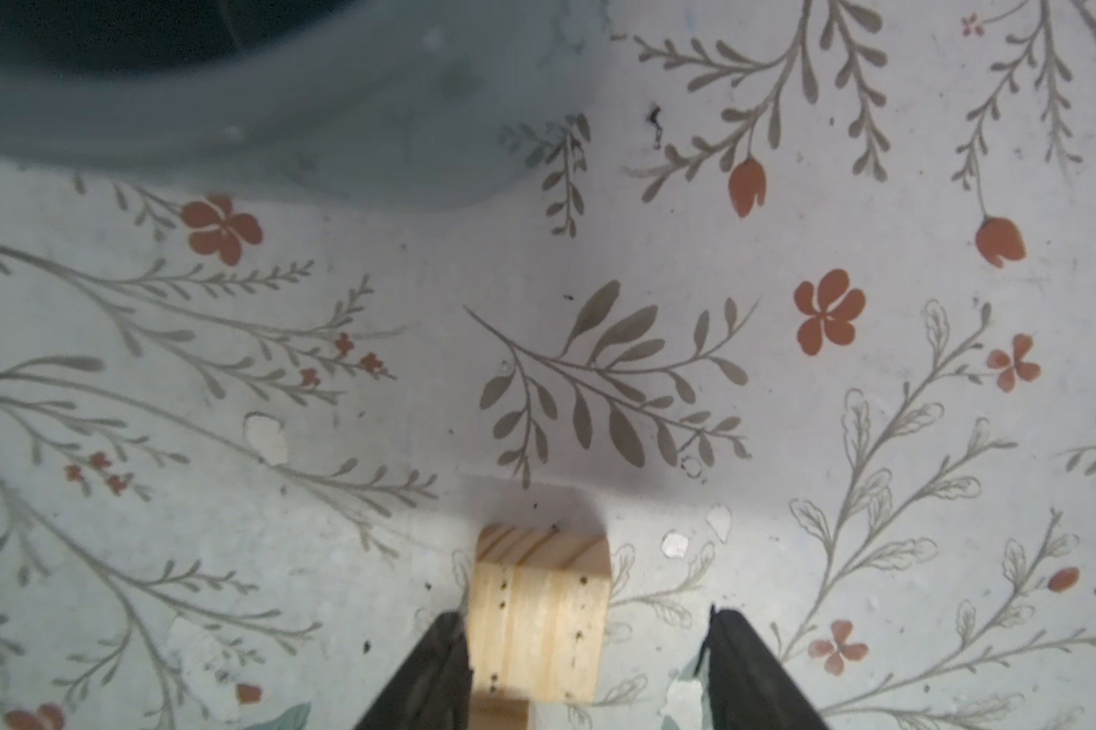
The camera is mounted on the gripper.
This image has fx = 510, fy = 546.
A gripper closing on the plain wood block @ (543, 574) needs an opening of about 28 mm.
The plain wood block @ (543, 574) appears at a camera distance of 106 mm.
